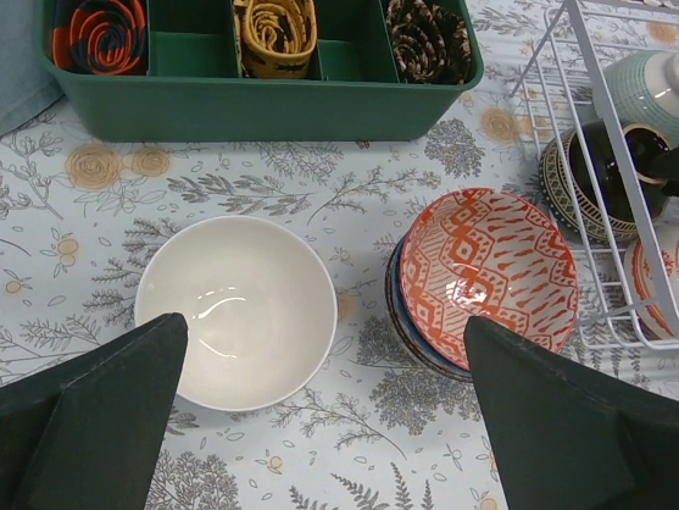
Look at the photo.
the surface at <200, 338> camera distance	12.5 inches
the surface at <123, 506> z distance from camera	4.1 inches
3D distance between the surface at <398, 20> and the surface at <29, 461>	16.0 inches
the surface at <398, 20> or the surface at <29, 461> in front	the surface at <29, 461>
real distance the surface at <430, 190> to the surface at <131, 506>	13.9 inches
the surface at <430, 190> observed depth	16.4 inches
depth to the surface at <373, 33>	15.8 inches
